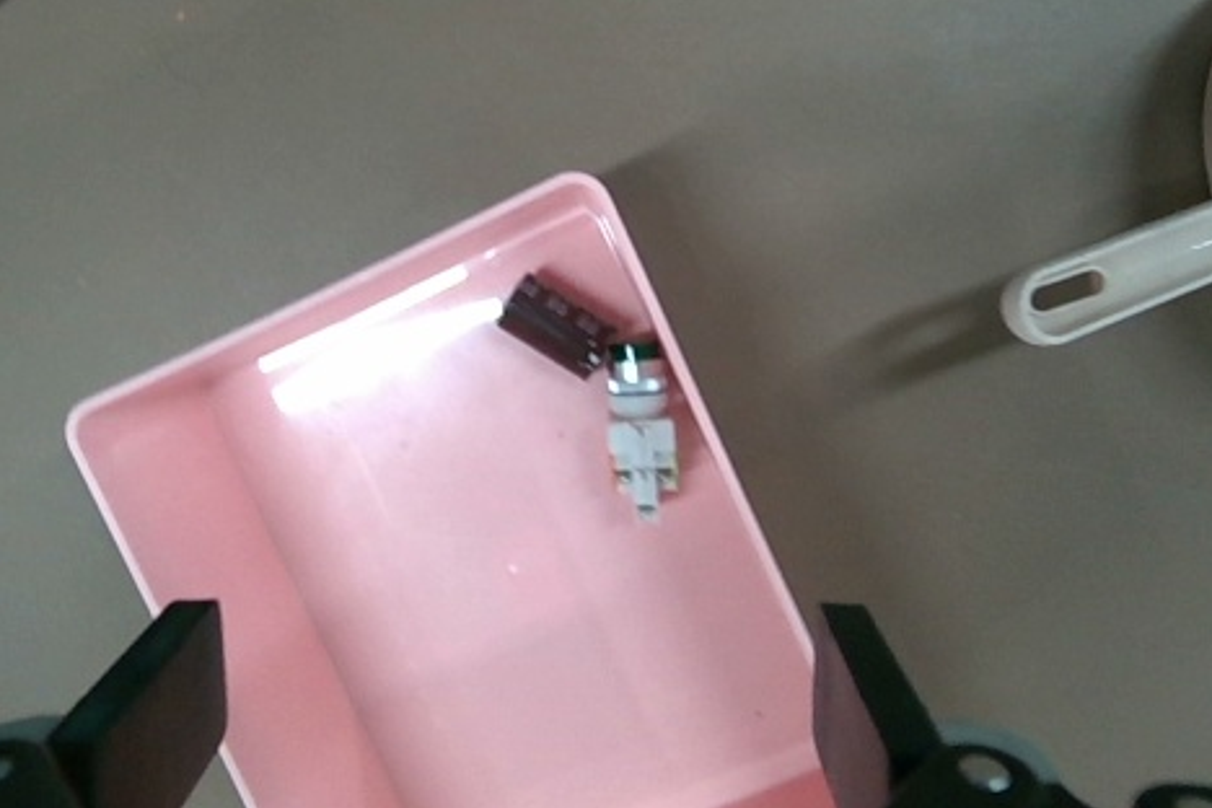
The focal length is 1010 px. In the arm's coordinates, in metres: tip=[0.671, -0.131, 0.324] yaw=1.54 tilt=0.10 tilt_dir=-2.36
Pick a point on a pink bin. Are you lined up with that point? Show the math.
Pink bin: at (503, 684)
Going straight down, the gripper lands at: (608, 401)
Offset right in the image ~ -0.057 m
Offset up in the image ~ -0.147 m
Image right, in the arm's axes = (cos(yaw), sin(yaw)) = (cos(1.54), sin(1.54)) = (0.031, 1.000)
Image up, in the arm's axes = (-sin(yaw), cos(yaw)) = (-1.000, 0.031)
Move = offset right * image right + offset up * image up = -0.057 * (0.031, 1.000) + (-0.147) * (-1.000, 0.031) = (0.145, -0.062) m
Target = tip + move = (0.671, -0.131) + (0.145, -0.062) = (0.816, -0.193) m
Length of the move = sqrt(0.145**2 + (-0.062)**2) = 0.158 m
Lined up (within 0.02 m)? 0.158 >= 0.02, so no
